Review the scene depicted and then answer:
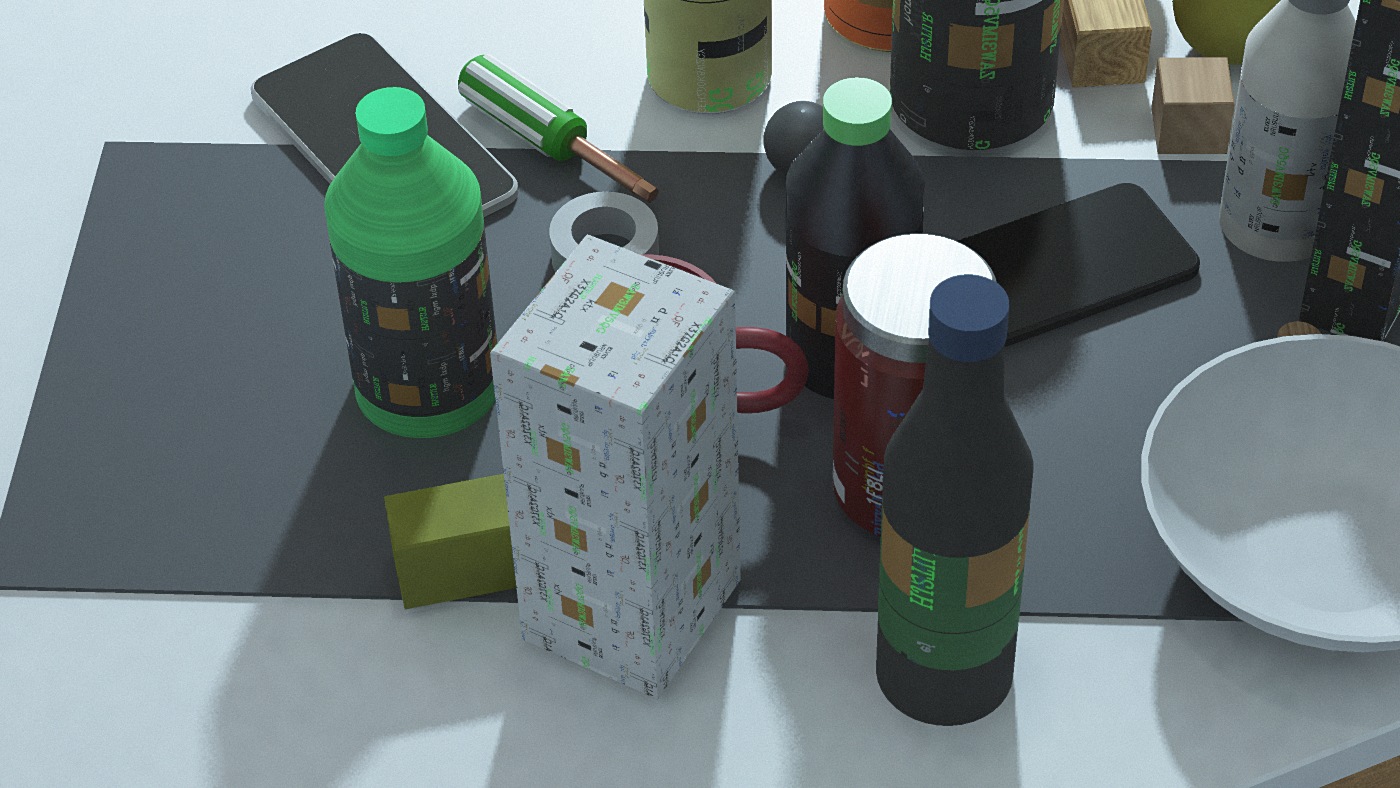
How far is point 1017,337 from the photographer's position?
1.375m

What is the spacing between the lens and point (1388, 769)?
6.951 ft

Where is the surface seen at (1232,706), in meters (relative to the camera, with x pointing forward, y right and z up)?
(1.236, 0.230, -0.135)

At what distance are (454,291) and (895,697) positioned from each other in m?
0.267

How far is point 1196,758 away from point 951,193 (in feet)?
1.165

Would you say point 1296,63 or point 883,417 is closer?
point 883,417

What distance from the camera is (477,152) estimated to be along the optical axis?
1.466 metres

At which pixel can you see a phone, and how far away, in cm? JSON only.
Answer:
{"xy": [1083, 258], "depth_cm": 140.5}

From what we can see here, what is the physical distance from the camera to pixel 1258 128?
53.52 inches

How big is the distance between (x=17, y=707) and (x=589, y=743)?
251mm

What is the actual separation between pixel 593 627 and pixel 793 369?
162 mm

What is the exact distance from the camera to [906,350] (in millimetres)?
1202

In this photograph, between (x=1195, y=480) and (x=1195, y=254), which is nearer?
(x=1195, y=480)

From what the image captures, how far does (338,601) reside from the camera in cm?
128.6

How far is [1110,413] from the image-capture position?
1348 millimetres

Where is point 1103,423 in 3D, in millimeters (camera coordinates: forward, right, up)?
(1343, 189, -14)

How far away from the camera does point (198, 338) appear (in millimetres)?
1394

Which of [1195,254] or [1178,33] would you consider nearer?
[1195,254]

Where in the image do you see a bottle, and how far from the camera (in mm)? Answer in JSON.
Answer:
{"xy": [954, 520], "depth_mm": 1131}
